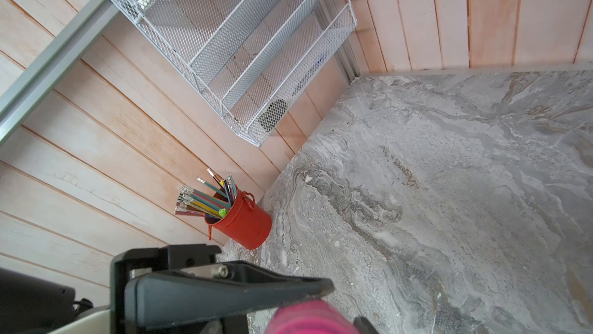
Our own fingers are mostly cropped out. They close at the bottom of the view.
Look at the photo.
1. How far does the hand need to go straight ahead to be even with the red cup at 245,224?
Around 34.4 centimeters to go.
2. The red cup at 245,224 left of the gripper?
Yes.
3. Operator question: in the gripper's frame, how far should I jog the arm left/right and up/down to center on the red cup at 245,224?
Move the gripper 9.7 centimeters to the left and 16.6 centimeters down.
